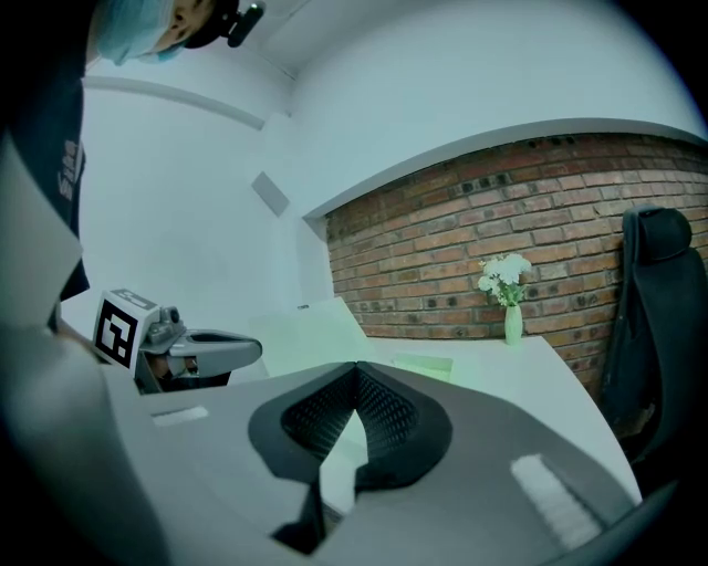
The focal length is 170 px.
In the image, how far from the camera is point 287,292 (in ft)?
2.649

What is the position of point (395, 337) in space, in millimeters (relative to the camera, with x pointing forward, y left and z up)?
(698, -173, -244)

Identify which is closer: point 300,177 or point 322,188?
point 322,188

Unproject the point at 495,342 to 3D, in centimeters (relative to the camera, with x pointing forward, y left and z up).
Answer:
(44.6, -46.7, -20.2)

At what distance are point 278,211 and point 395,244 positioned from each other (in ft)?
2.142

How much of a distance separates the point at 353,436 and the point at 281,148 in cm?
134.3

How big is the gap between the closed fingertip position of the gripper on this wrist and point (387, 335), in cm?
65.9

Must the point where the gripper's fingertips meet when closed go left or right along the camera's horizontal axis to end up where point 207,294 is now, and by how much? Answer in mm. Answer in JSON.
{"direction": "left", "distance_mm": 603}

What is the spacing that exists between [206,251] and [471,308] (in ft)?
3.503

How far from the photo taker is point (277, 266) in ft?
2.620

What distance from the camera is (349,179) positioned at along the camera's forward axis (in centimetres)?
61.4

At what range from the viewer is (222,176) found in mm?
615

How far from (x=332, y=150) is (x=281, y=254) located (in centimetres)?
57.2

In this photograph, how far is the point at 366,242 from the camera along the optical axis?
29.95 inches

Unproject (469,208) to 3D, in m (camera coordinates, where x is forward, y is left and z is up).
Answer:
(0.496, -0.403, 0.262)

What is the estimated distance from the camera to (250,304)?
2.237ft

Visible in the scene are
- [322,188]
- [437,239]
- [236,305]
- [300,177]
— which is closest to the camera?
[437,239]

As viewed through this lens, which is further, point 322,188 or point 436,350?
point 322,188

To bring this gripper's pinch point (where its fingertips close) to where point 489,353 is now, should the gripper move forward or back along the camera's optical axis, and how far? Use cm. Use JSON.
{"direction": "forward", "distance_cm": 28.8}

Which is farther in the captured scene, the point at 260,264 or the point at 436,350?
the point at 260,264

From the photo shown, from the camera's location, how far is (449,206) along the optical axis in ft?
1.762

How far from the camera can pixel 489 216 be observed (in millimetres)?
458

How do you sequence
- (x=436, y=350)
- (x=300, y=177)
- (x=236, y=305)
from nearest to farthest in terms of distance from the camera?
(x=436, y=350), (x=236, y=305), (x=300, y=177)

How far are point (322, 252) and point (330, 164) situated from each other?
0.444 metres

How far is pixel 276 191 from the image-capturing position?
73.3 cm

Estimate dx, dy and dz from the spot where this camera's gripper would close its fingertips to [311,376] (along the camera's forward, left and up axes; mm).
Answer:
(-24, 17, 1)

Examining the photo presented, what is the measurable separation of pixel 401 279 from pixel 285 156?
3.311 feet
